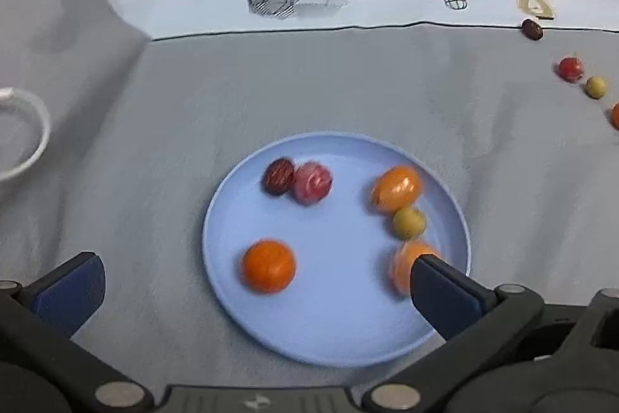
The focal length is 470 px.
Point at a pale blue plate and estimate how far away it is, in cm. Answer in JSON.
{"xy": [342, 314], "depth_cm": 32.0}
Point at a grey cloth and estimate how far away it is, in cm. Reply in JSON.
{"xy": [573, 208], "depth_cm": 36.8}
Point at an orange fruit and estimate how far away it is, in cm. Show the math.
Position in the image: (268, 262)
Edges: (240, 266), (295, 266)
Apparent size = 295 − 240 = 55 px
Actual size ≈ 3.9 cm
Distance from the camera = focal length × actual size ÷ apparent size = 470 × 3.9 ÷ 55 = 33.3 cm
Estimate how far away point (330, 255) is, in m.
0.353
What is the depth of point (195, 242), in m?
0.354
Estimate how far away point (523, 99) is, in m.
0.468
